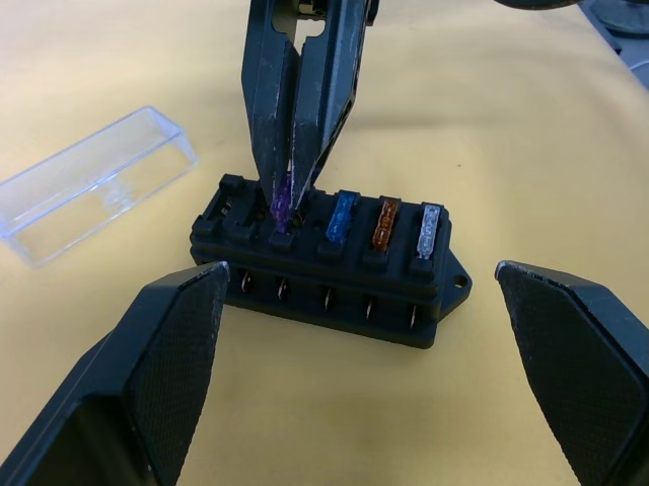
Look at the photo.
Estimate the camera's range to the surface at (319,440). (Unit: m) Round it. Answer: 0.13
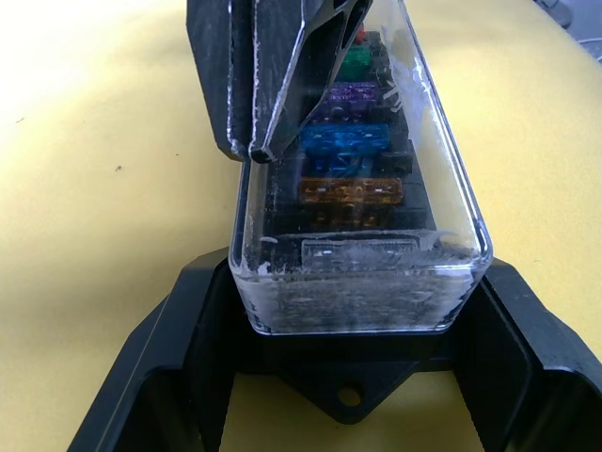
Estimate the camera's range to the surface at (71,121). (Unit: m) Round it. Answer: 0.16
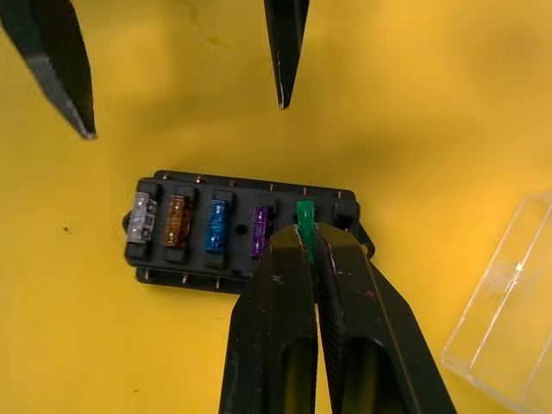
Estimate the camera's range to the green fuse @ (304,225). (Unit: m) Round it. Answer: 0.10
